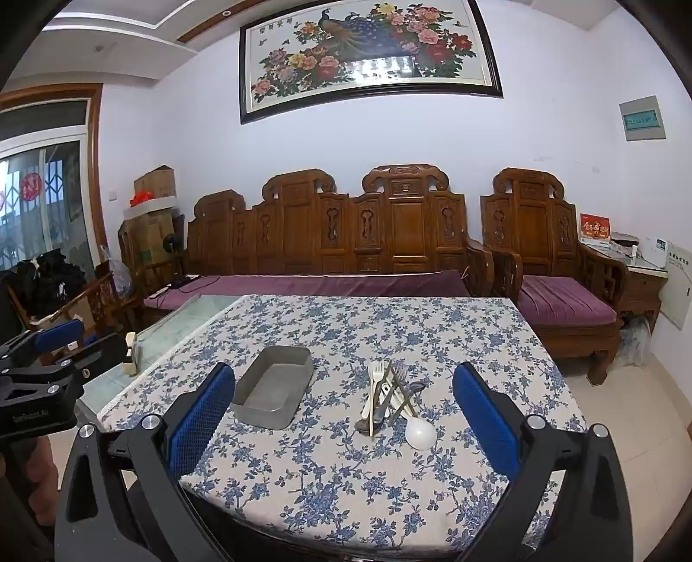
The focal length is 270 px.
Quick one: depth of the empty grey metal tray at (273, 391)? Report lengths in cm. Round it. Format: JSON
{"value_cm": 54}
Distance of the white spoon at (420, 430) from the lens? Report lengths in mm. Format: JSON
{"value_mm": 386}
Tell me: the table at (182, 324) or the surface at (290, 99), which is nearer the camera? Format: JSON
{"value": "table at (182, 324)"}
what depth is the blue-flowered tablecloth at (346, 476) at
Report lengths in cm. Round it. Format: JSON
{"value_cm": 34}
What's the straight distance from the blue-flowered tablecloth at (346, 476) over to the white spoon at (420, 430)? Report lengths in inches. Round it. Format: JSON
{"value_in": 6}
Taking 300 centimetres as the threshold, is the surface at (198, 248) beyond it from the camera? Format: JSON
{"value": false}
